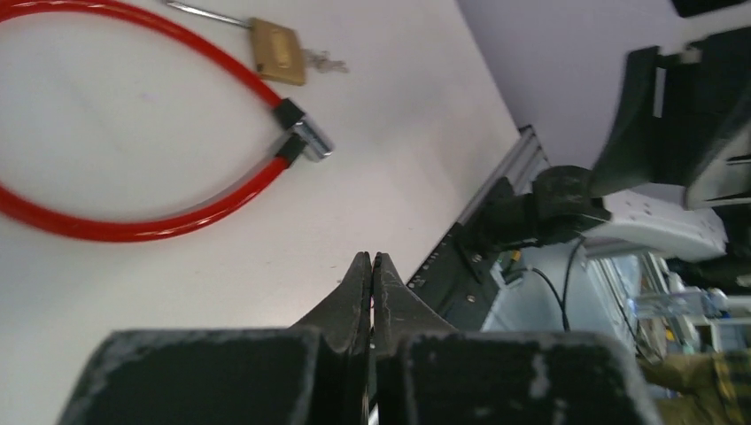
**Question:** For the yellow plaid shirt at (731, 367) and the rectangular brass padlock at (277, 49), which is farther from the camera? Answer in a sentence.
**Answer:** Comparing how far the yellow plaid shirt at (731, 367) and the rectangular brass padlock at (277, 49) are from the camera, the farther is the yellow plaid shirt.

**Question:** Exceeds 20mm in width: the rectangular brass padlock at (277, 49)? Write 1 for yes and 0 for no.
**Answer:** 1

